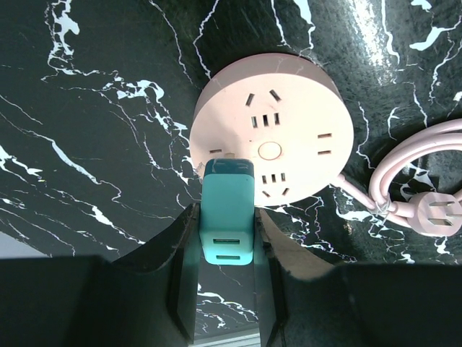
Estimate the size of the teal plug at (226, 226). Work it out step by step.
Actual span: about 5.2 cm
Endpoints: (225, 263), (229, 159)
Apparent span = sqrt((229 - 225)^2 + (263 - 159)^2) = 104 px
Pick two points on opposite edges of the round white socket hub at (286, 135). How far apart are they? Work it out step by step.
Actual span: about 9.9 cm
Endpoints: (203, 91), (343, 165)
Apparent span = sqrt((343 - 203)^2 + (165 - 91)^2) = 158 px
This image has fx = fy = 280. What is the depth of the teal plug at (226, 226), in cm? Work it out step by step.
Distance = focal length * actual span / apparent span = 280 * 5.2 / 104 = 14.0 cm
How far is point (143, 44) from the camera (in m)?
0.162
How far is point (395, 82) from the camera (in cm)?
17.2
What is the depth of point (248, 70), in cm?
15.0
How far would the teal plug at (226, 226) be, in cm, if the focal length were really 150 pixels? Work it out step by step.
Distance = focal length * actual span / apparent span = 150 * 5.2 / 104 = 7.5 cm
